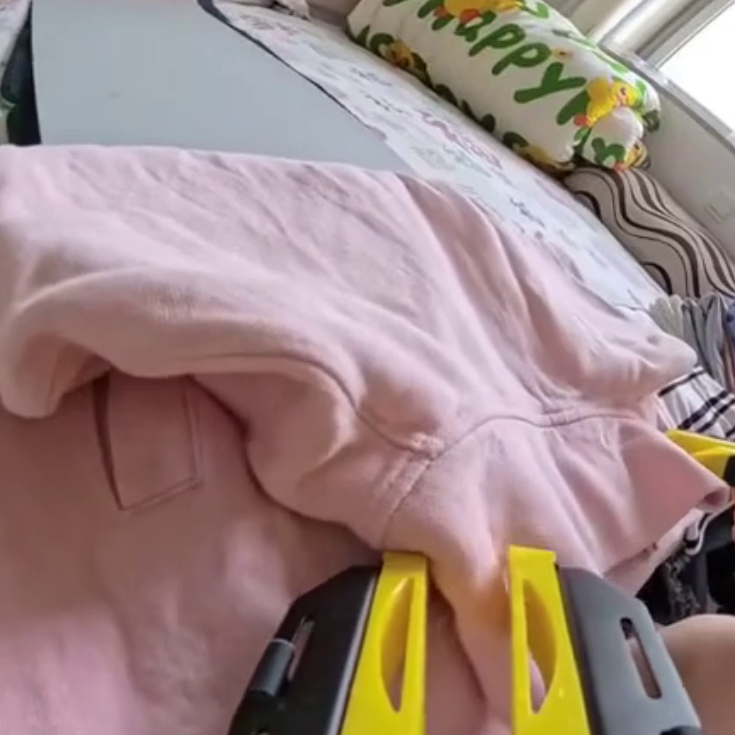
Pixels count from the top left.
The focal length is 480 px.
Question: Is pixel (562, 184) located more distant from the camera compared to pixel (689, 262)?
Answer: Yes.

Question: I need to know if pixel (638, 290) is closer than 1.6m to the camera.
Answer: Yes.

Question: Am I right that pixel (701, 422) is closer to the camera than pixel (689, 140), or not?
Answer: Yes.

